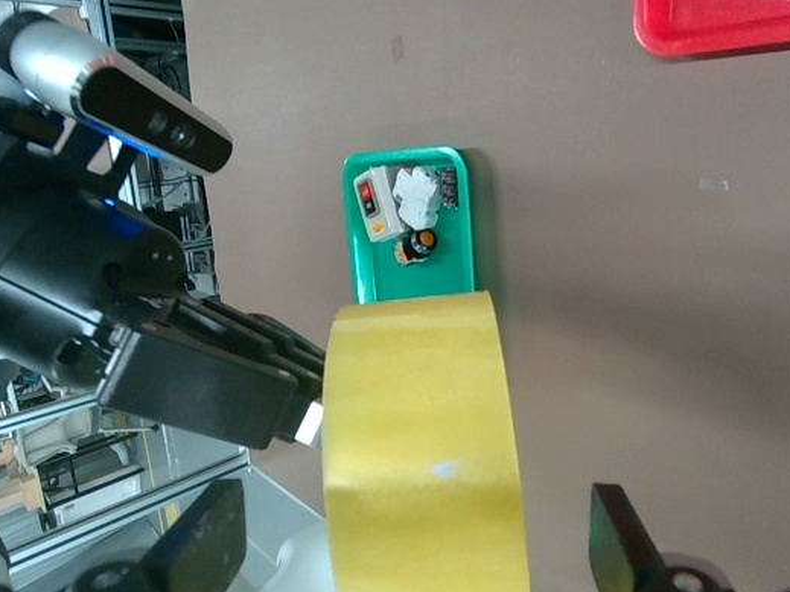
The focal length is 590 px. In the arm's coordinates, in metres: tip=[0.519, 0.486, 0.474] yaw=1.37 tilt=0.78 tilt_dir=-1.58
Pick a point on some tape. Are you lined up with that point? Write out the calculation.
Tape: at (420, 464)
Spot straight below the gripper: (423, 496)
Error right in the picture ≈ 0.000 m
Error up in the picture ≈ 0.011 m
Picture right, in the arm's axes = (cos(yaw), sin(yaw)) = (cos(1.37), sin(1.37)) = (0.199, 0.980)
Picture up, in the arm's axes = (-sin(yaw), cos(yaw)) = (-0.980, 0.199)
Move = error right * picture right + error up * picture up = 0.000 * (0.199, 0.980) + 0.011 * (-0.980, 0.199) = (-0.011, 0.002) m
Target = tip + move = (0.519, 0.486) + (-0.011, 0.002) = (0.508, 0.488) m
Distance to move = sqrt((-0.011)^2 + 0.002^2) = 0.011 m
Lined up (within 0.02 m)? 0.011 < 0.02, so yes
